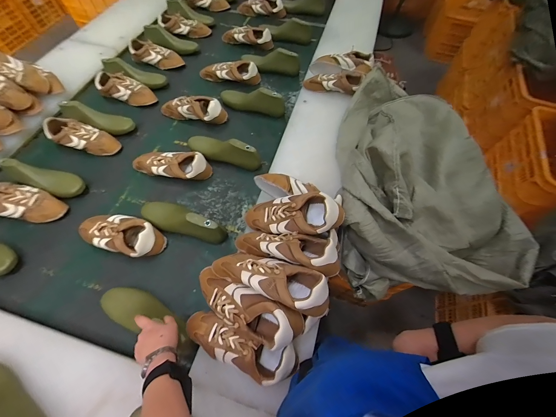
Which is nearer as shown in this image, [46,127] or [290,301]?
[290,301]

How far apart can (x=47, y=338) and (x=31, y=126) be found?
0.751 m

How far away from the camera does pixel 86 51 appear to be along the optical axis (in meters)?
1.099

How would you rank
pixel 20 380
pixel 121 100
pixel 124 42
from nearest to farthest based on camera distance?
pixel 20 380, pixel 121 100, pixel 124 42

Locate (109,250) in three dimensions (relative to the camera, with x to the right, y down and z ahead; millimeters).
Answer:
(-456, 115, 672)

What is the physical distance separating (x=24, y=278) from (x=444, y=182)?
1164 mm

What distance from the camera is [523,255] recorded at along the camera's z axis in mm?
728

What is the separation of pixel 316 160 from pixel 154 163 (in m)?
0.517

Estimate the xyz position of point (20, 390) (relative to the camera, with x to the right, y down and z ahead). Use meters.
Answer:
(-0.509, 0.360, 0.492)

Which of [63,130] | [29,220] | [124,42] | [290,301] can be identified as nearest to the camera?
[290,301]

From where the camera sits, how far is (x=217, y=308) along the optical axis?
1.691ft

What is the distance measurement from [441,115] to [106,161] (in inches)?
43.17

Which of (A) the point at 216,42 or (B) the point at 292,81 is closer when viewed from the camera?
(B) the point at 292,81

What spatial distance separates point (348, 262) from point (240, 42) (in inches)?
43.87

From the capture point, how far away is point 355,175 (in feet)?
2.127

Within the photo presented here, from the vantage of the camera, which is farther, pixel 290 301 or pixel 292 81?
pixel 292 81

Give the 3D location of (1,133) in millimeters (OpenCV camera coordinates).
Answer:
(-917, -250, 827)

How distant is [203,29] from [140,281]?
1.184 metres

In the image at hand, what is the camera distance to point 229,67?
102.5 centimetres

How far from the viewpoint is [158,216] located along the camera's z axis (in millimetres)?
701

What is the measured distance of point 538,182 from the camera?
919 mm

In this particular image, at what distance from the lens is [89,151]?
85.5 cm

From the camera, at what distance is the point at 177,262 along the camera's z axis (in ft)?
2.263
